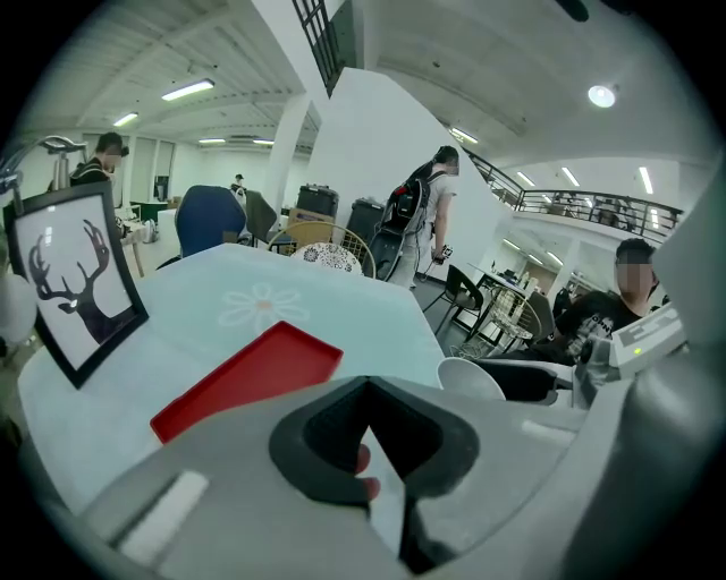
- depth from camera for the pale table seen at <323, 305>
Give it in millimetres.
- 329 millimetres
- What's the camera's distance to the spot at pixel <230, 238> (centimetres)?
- 77.7 centimetres
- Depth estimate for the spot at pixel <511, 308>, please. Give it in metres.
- 1.450 metres
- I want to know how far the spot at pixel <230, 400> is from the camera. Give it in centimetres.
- 12.6 centimetres
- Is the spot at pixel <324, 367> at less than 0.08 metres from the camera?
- no
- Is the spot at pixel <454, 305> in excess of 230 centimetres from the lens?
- no
